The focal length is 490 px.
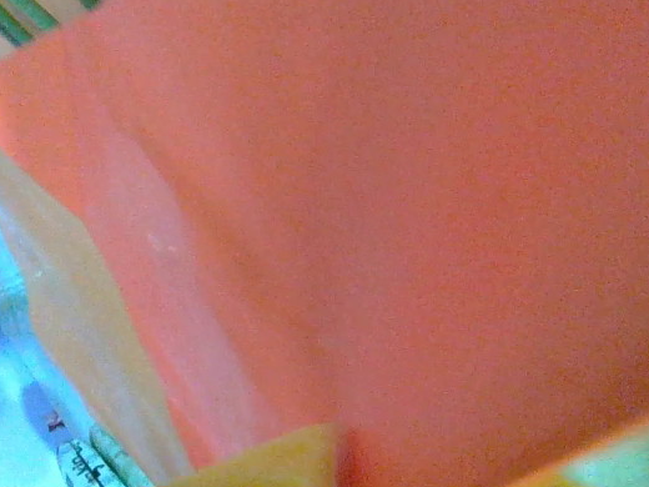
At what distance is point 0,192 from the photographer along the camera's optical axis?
369 mm

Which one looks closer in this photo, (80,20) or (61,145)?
(80,20)

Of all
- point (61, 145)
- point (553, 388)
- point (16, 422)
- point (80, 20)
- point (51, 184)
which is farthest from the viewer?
point (16, 422)

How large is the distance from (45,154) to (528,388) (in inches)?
9.42

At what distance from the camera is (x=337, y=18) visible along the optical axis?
9.9cm

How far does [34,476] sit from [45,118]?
0.630 meters

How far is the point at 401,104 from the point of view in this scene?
0.095 m

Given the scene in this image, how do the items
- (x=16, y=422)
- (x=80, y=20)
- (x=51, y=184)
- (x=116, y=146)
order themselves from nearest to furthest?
(x=80, y=20)
(x=116, y=146)
(x=51, y=184)
(x=16, y=422)

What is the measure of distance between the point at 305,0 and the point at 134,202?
0.135m

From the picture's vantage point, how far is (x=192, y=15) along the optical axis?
0.433 feet

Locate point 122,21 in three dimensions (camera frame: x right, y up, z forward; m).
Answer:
(-0.063, 0.069, 0.156)

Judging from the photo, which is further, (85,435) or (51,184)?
(85,435)

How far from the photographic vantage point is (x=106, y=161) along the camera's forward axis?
211 millimetres

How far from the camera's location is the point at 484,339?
100 mm

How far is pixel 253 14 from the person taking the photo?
116mm

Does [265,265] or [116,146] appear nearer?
[265,265]

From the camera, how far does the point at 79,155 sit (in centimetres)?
22.4

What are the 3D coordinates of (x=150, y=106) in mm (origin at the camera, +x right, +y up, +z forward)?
(-59, 46, 168)

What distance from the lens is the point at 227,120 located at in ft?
0.461

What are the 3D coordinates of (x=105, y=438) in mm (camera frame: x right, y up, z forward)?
(-226, -202, 506)

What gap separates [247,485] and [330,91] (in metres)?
0.079

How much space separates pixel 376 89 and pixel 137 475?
1.524 feet

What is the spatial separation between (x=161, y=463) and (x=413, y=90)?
13.59 inches
